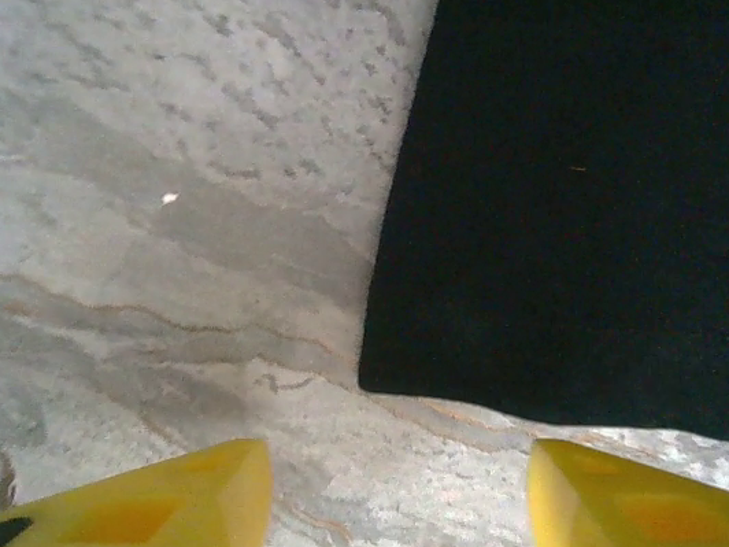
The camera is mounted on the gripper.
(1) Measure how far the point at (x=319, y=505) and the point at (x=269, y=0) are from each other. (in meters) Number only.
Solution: 0.096
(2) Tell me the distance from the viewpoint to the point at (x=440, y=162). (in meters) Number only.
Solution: 0.081
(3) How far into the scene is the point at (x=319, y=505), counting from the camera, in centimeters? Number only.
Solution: 11.5
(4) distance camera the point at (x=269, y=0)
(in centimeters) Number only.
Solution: 7.1
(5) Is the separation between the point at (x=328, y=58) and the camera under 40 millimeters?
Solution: No.
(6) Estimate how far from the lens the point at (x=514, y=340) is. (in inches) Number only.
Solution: 3.7
